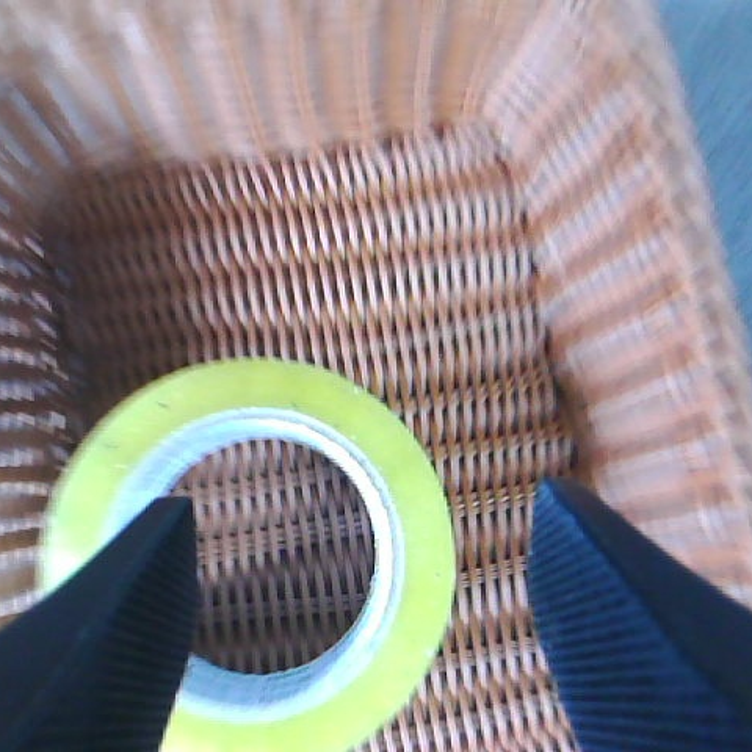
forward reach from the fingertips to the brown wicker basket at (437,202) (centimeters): 18
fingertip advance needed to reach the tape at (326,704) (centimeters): 6
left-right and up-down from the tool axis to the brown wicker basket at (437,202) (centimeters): 2 right, 2 up
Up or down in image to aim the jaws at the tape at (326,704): down
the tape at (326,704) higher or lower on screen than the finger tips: lower
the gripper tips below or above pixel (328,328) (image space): below
